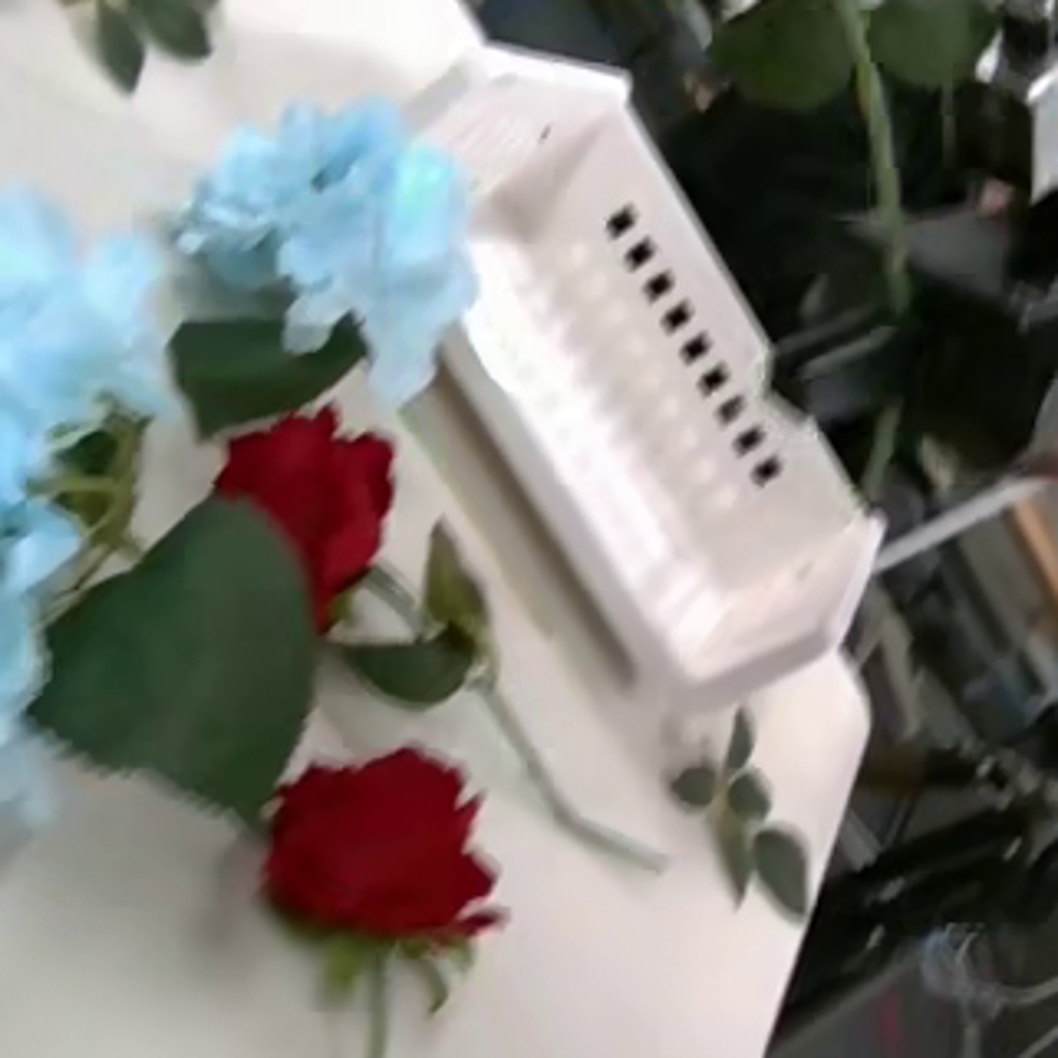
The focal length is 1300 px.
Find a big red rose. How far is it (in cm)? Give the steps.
Pixel: (393, 845)
Edge pixels: (265, 875), (470, 838)
Apparent size = √((470 - 265)² + (875 - 838)²) = 208 px
Physical size ≈ 6.9 cm
Distance from the camera = focal length × physical size / apparent size = 1300 × 6.9 / 208 = 43.1 cm
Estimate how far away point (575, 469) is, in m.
0.807
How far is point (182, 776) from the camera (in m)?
0.319
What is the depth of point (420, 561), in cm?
62.3
